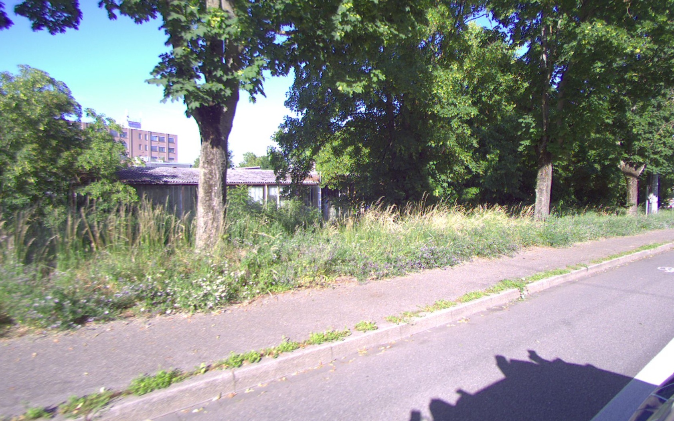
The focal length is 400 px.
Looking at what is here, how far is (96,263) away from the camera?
18.0ft

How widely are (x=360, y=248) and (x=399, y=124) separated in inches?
324

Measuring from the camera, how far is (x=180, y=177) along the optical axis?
2765 centimetres

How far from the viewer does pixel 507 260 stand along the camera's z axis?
335 inches

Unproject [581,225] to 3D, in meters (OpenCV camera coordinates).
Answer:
(8.75, 0.51, 14.09)

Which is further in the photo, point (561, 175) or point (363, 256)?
point (561, 175)

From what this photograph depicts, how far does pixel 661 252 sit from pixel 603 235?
7.17ft

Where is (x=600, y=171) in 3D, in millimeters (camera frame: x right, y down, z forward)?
(19018, -2718, 28375)

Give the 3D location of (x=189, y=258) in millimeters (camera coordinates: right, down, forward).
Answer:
(-2069, 646, 5666)

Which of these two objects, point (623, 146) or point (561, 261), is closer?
point (561, 261)

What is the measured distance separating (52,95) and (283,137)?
15123 mm

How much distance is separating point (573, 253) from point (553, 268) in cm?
263

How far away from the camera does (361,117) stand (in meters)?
15.7

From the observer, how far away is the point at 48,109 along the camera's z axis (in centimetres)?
2128

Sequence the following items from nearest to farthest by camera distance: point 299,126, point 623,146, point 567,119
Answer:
1. point 567,119
2. point 299,126
3. point 623,146

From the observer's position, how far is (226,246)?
5994 millimetres

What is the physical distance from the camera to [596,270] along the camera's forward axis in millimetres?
8422

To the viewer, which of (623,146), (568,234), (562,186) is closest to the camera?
(568,234)

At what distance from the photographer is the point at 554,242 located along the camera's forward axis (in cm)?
1133

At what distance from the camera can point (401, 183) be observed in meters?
14.8

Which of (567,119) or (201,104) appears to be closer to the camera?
(201,104)

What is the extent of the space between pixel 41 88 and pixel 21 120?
16.8ft

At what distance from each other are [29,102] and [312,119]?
17063 mm
